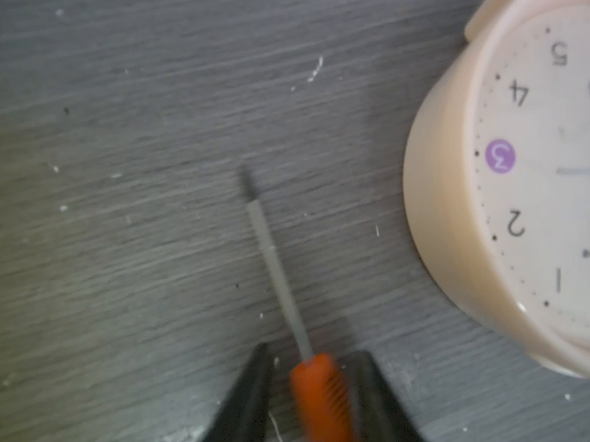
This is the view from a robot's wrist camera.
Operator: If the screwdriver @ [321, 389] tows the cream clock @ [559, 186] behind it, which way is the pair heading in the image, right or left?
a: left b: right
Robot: a
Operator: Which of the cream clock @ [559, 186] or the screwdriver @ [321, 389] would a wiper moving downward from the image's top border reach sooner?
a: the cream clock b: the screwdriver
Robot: a
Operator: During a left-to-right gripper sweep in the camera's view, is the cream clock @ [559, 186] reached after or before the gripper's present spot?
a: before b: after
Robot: b
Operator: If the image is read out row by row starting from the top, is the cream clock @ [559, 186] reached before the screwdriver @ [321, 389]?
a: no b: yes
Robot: b
